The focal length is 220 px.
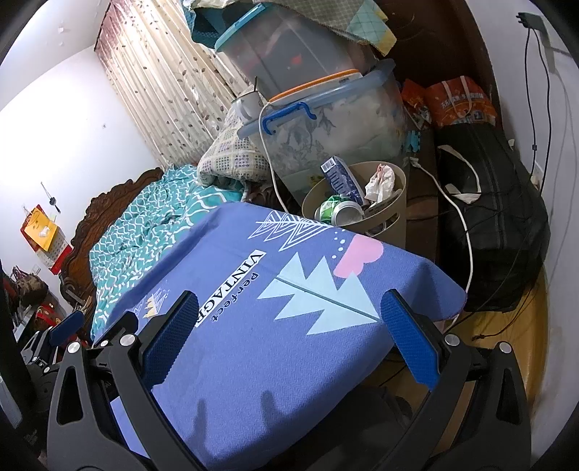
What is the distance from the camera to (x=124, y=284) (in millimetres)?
780

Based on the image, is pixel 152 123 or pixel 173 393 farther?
pixel 152 123

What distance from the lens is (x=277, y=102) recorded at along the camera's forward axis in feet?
1.592

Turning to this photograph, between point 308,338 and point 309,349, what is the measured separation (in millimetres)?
13

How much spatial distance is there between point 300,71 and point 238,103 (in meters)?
0.196

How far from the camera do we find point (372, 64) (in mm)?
532

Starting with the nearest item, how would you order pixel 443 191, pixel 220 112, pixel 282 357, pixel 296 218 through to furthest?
1. pixel 282 357
2. pixel 296 218
3. pixel 443 191
4. pixel 220 112

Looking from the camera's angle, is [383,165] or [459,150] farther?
[459,150]

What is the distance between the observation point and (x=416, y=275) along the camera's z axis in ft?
0.672

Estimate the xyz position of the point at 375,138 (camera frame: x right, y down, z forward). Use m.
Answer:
(0.210, -0.231, 0.482)

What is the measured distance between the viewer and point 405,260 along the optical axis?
0.724 feet

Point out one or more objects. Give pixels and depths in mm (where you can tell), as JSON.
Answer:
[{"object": "green can", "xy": [340, 210], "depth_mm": 371}, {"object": "beige trash bin", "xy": [392, 217], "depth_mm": 355}, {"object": "blue carton", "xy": [342, 179], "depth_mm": 439}, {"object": "blue-purple printed cloth", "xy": [253, 326], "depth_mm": 263}, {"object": "black bag", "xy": [496, 217]}]

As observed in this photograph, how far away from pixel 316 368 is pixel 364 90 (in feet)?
1.662

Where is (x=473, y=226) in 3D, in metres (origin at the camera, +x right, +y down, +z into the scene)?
(0.472, -0.018, 0.428)

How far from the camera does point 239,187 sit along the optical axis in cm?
89.6

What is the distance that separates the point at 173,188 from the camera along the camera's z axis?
181.0 centimetres

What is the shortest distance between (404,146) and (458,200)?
0.241m

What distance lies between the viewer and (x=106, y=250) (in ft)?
4.985
